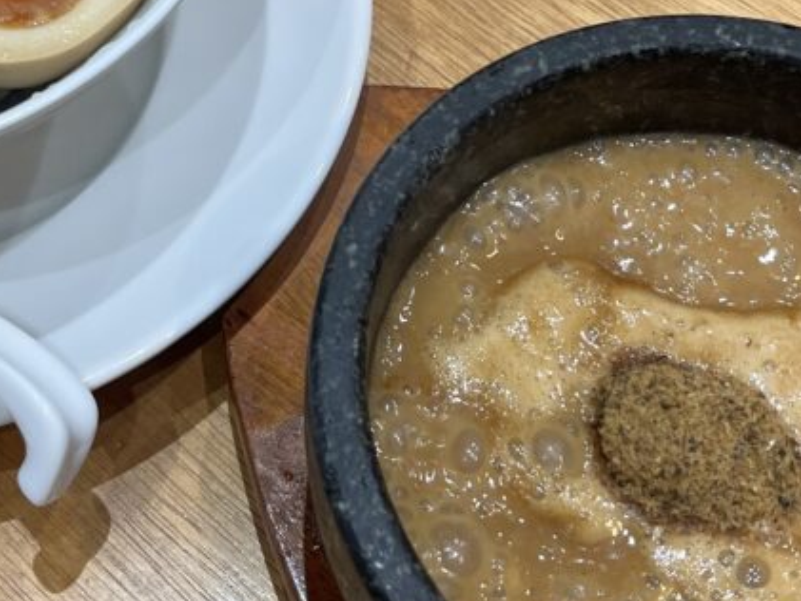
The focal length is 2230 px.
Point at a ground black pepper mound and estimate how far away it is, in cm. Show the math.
Location: (695, 445)
Endpoints: (600, 396), (796, 501)
Size in pixels = sqrt((796 - 600)^2 + (501 - 396)^2) = 222 px
Real size ≈ 4.0 cm
Depth = focal length * real size / size in pixels = 2230 * 4.0 / 222 = 40.2 cm
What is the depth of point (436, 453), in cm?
40.4
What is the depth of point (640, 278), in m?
0.419
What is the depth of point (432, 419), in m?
0.406
